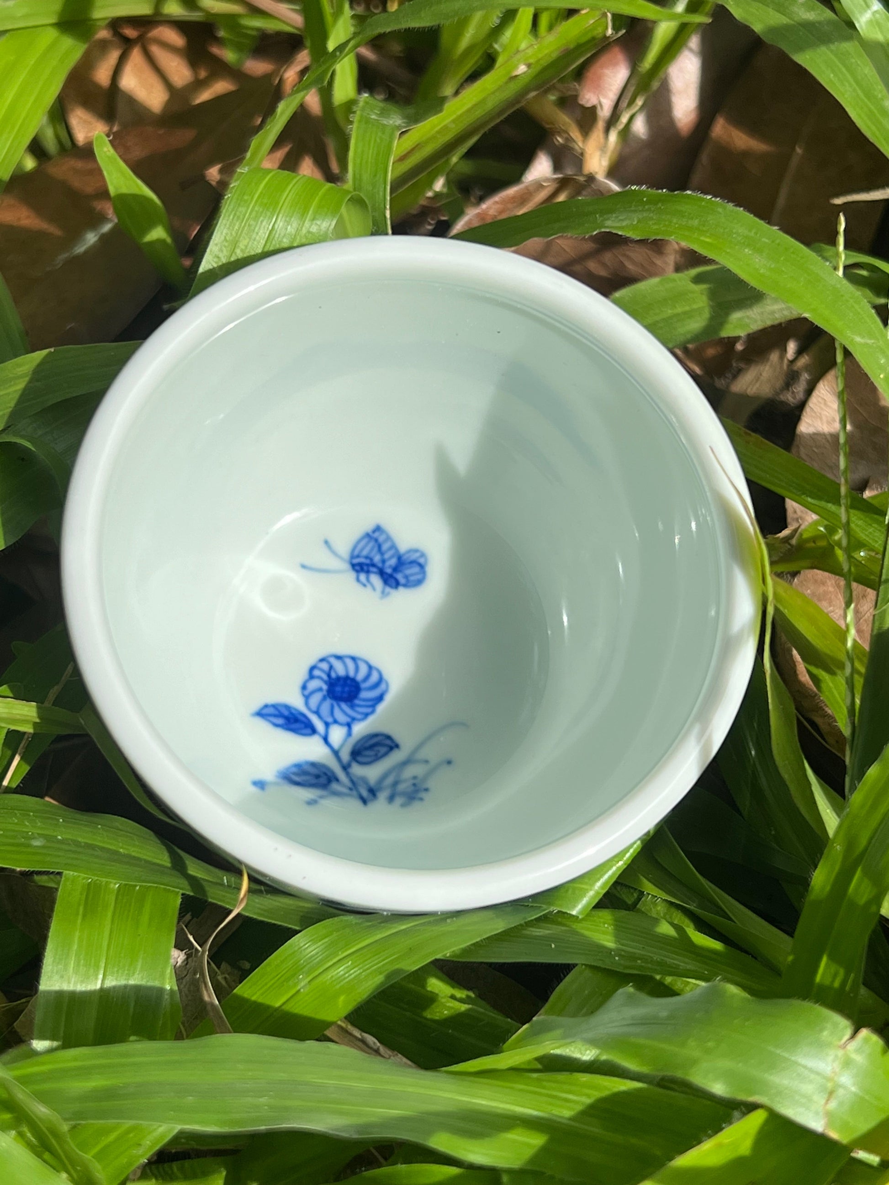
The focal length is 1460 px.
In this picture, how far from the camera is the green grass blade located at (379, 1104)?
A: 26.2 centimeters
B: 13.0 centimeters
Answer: B: 13.0 centimeters
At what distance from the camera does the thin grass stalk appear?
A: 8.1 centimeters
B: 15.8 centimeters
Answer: B: 15.8 centimeters
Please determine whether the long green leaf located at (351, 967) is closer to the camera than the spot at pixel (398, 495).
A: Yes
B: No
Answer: A: Yes
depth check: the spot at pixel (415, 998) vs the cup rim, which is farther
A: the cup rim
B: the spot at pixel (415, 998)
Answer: B: the spot at pixel (415, 998)
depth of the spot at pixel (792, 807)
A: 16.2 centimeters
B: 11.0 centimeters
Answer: A: 16.2 centimeters
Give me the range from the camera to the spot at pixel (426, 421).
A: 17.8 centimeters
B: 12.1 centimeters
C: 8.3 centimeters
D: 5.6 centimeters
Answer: A: 17.8 centimeters
